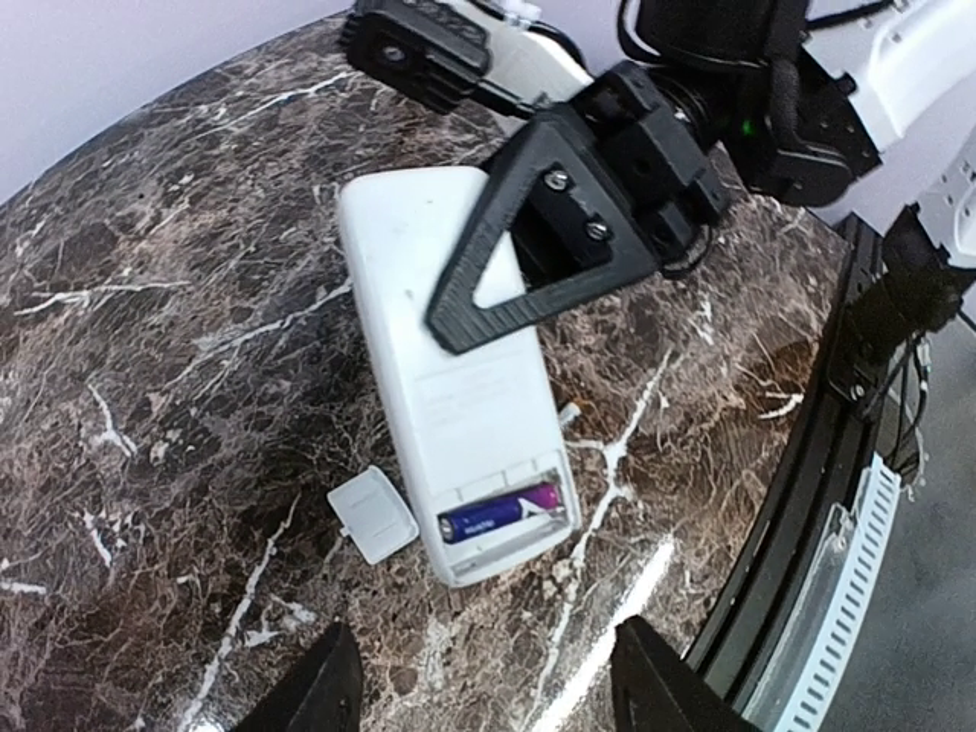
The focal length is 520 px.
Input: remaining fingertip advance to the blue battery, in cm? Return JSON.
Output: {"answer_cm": 5.9}
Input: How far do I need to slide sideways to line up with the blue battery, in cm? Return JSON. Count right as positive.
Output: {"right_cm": -0.6}
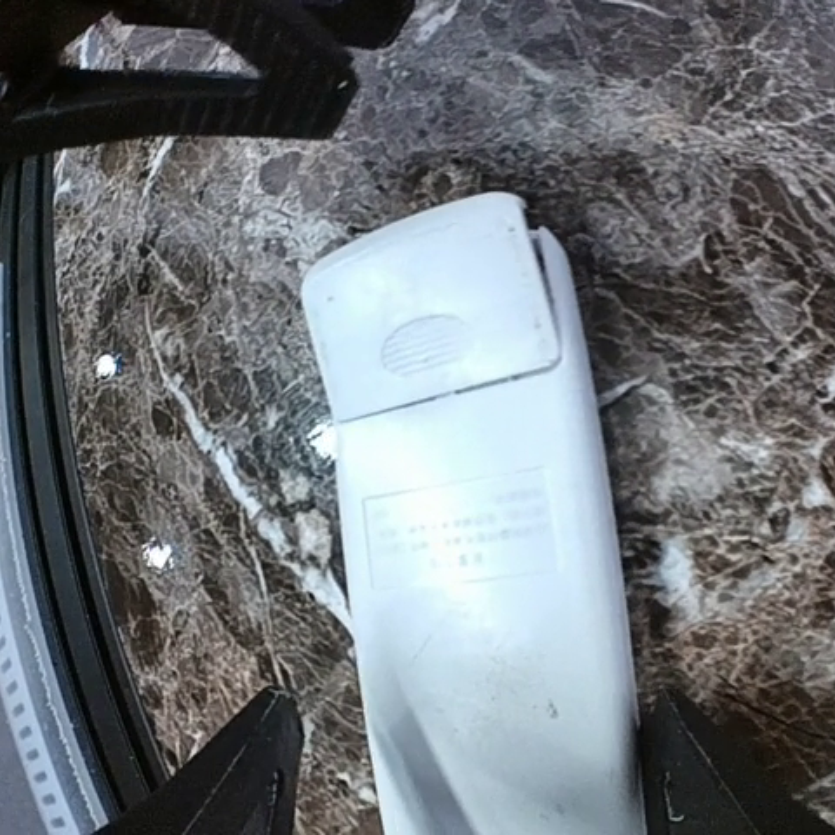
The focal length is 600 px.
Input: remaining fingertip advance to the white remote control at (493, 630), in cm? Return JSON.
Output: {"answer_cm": 1.2}
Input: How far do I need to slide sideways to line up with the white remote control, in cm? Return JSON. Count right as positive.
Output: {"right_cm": 0.3}
